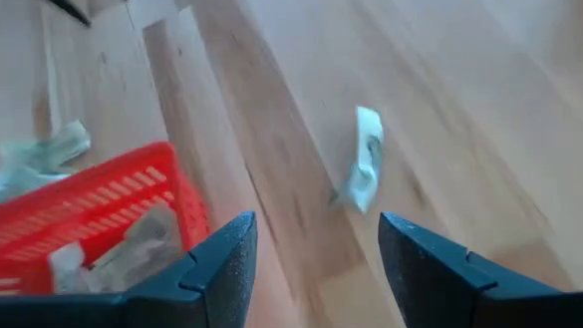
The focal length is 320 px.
How far away from the viewer does the spot at pixel column 567, row 185 sit? Give it in inches. Digits only. Answer: 6.3
How far away from the viewer does the spot at pixel column 506, row 15 sit? Give it in inches. Digits only. Answer: 7.9
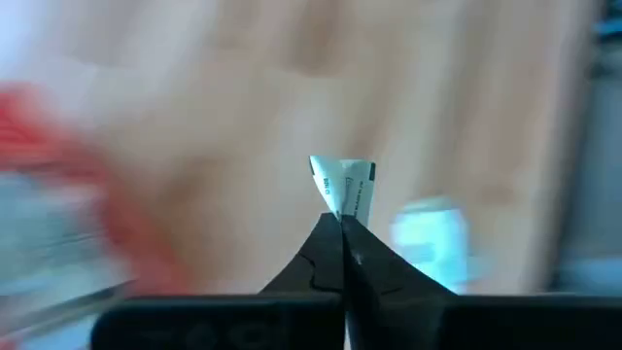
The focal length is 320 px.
How far away from the viewer does the spot at pixel column 61, row 129 sit? Give it in inches. Digits only. Answer: 7.9
How far away from the viewer does the spot at pixel column 346, row 50 sit? Give it in inches. Digits only. Answer: 9.2
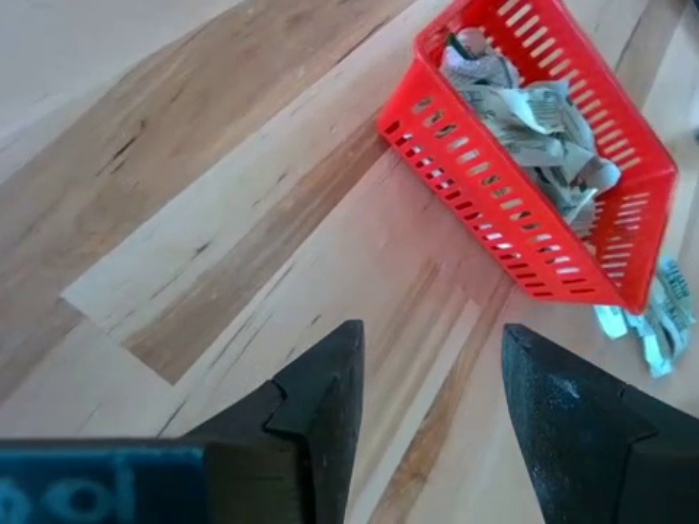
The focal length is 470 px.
How far away from the viewer does the spot at pixel column 577, row 502 sit? Give it in inches. Digits only. Answer: 2.8
How far away from the viewer does the spot at pixel column 351, row 67 sit? Give it in inches. Digits only. Answer: 8.9
